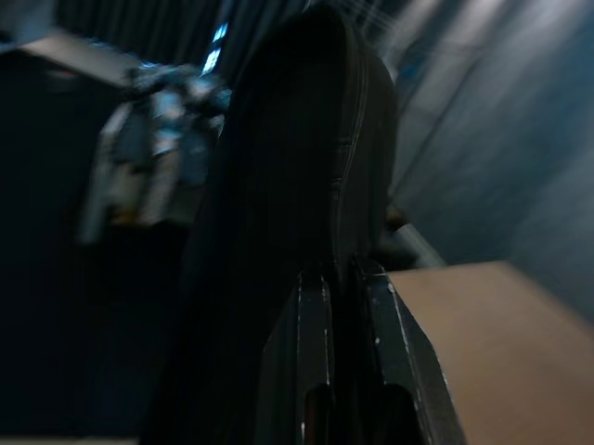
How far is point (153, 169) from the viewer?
1.016 metres

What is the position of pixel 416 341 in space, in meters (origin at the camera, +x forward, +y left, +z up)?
(0.070, -0.021, -0.023)

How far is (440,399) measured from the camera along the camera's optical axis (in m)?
0.062

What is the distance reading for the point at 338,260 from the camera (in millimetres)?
95

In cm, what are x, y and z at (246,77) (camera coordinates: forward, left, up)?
(20.7, 3.0, 7.9)

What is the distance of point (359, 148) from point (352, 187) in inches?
0.51

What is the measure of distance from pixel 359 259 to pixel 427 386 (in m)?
0.035

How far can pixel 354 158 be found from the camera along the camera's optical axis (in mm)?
107

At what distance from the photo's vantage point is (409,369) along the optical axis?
2.60 inches

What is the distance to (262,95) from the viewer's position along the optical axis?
19.6 centimetres

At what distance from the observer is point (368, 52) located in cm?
12.1

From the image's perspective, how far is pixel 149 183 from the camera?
102.9cm

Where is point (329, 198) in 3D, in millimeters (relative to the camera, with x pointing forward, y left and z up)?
(105, -8, 6)

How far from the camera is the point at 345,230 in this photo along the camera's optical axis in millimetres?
100
